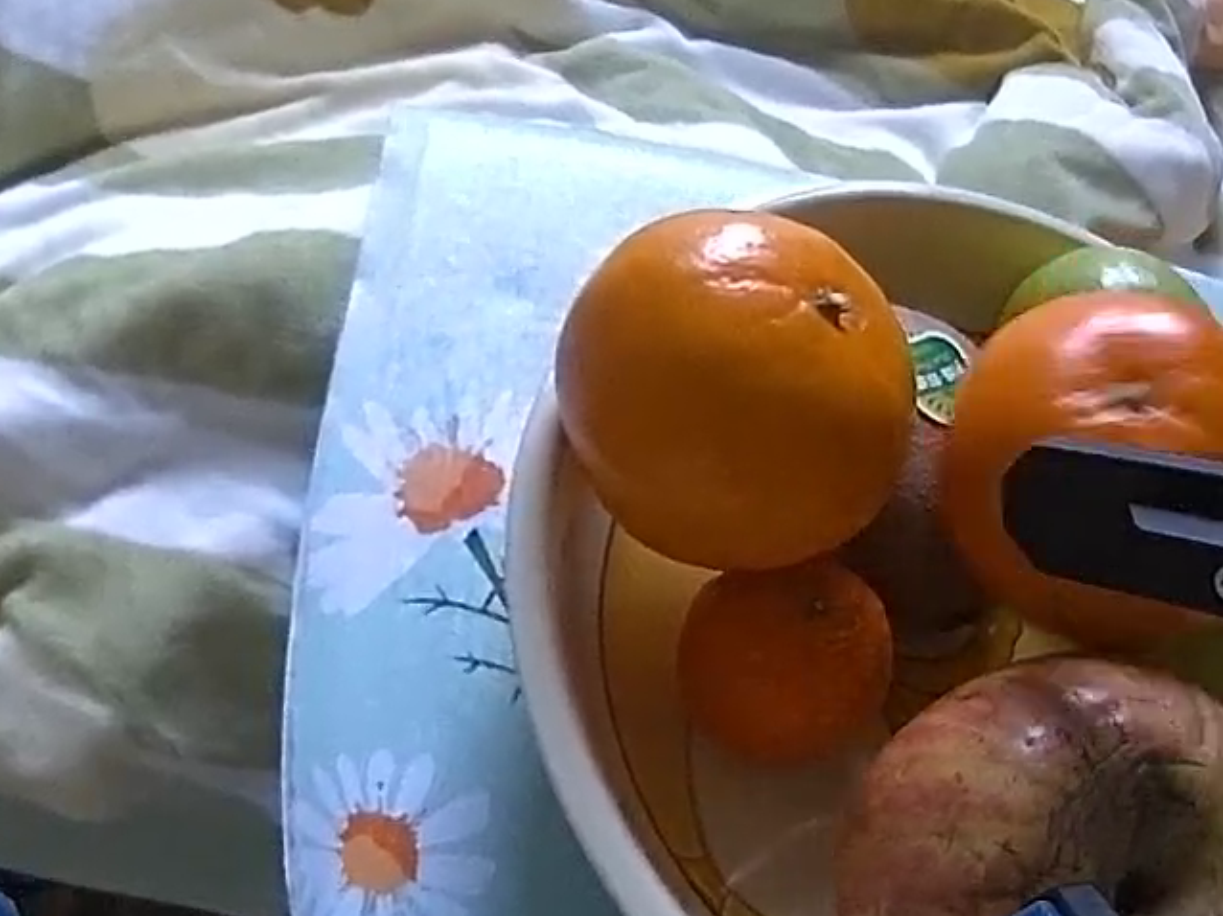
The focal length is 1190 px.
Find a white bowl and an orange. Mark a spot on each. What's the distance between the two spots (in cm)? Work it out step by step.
White bowl: pixel (712, 851), depth ≈ 19.3 cm
Orange: pixel (733, 366), depth ≈ 16.3 cm
Difference in the image plane ≈ 7.7 cm
Depth difference = 19.3 − 16.3 = 3.0 cm
Total distance = √(difference in the image plane² + depth difference²) = √(7.7² + 3.0²) = 8.3 cm
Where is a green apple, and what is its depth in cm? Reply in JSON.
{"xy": [1095, 255], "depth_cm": 22.1}
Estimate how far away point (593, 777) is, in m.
0.17
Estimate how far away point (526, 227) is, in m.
0.27
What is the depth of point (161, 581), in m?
0.39
